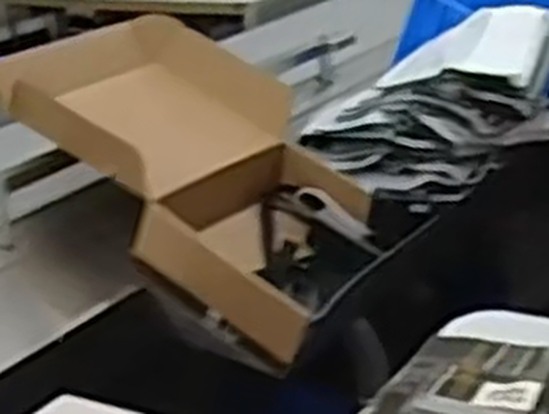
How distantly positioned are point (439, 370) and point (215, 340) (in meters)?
0.412

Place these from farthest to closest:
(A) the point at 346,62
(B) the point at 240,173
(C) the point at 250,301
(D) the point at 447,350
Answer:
(A) the point at 346,62
(B) the point at 240,173
(C) the point at 250,301
(D) the point at 447,350

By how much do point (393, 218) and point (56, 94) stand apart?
49.3cm

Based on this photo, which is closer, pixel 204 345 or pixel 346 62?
pixel 204 345

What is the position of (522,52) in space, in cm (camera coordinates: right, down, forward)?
(39.4, -24.4, 175.3)

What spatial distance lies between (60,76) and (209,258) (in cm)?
35.9

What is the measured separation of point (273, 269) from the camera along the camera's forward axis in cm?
158.7

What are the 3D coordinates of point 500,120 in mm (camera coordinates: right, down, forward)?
(355, -134, 1743)

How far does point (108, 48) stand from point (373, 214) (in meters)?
0.498

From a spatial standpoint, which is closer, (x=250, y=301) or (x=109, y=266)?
(x=250, y=301)

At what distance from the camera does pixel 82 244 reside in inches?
62.62

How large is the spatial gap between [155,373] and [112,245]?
22.7 centimetres

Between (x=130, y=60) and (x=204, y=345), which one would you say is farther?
(x=130, y=60)

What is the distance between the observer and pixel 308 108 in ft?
6.414

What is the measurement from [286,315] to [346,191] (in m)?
0.288

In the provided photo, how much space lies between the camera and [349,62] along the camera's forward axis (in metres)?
2.081

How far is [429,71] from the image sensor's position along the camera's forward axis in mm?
1766

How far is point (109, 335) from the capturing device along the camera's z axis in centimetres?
145.9

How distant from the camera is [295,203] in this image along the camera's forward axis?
65.84 inches

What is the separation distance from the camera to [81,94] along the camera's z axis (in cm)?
157.2

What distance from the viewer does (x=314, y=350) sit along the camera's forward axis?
1.519m

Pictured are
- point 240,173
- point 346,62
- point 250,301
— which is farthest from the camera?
point 346,62

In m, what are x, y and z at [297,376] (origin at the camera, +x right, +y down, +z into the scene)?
(0.032, 0.233, 1.571)
